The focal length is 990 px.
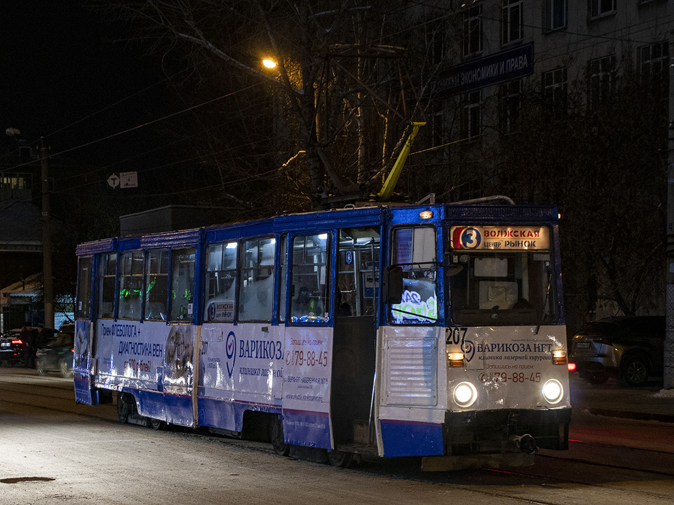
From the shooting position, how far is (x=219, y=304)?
13.1 m

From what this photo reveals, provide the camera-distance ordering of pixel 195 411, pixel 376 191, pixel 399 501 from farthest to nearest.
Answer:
pixel 376 191, pixel 195 411, pixel 399 501

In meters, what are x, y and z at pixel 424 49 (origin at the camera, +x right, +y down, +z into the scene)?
(2.56, -5.92, 28.94)

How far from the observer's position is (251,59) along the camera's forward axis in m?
25.8

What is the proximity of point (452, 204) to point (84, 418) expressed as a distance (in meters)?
9.27

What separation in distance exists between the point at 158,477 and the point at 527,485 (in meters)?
3.69

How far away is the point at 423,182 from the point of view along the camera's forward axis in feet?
98.1

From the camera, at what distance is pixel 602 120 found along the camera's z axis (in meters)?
26.4

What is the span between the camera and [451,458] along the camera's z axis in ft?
31.9

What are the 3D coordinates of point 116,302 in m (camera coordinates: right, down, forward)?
(-3.61, 0.82, 16.25)

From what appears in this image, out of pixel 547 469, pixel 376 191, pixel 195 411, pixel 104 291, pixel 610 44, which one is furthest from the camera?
pixel 610 44

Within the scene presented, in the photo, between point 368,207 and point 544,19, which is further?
point 544,19

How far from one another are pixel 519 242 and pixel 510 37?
86.1ft

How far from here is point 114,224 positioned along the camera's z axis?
174ft

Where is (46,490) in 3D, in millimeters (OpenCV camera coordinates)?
(-2709, 2226, 9273)

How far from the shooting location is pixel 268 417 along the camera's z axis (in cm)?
1212

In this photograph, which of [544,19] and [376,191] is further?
[544,19]

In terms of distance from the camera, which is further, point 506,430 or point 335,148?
point 335,148

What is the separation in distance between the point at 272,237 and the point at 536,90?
2111cm

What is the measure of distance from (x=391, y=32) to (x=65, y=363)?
48.0ft

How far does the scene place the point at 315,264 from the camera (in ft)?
36.3

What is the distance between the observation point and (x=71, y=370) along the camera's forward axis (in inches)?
1238

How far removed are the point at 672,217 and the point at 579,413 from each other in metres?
4.50
